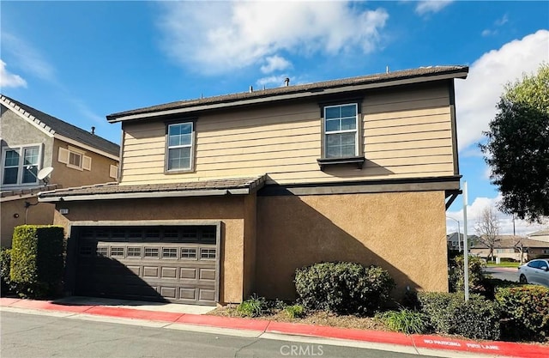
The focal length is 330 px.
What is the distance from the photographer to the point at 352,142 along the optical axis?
9.98m

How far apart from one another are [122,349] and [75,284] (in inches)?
247

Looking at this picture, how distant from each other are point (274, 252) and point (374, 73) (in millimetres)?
6889

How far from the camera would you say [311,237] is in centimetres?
981

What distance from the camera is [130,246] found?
10.5 m

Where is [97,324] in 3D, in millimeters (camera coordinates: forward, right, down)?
(7707, -4085, 3343)

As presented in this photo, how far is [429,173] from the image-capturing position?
9.11m

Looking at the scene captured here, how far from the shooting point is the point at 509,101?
13.6 meters

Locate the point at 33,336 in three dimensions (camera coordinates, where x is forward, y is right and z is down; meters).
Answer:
(6.59, -4.76, 3.11)

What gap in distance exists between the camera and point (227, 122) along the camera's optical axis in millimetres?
11367

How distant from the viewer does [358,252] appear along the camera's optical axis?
30.7 feet

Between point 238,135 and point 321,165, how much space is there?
303 centimetres

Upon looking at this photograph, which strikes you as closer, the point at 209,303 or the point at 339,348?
the point at 339,348

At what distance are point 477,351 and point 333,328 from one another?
2747 mm

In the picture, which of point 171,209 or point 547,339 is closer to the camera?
point 547,339

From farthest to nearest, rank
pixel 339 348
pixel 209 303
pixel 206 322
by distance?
pixel 209 303 > pixel 206 322 > pixel 339 348

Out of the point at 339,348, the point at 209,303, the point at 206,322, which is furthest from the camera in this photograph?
the point at 209,303

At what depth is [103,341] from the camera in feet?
20.9

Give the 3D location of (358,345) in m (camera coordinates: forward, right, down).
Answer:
(6.44, 1.63, 3.21)

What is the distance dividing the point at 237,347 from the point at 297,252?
4.08 metres

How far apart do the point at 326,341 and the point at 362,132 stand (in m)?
5.80

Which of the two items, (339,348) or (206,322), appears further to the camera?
(206,322)

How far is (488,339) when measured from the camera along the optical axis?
22.1 feet
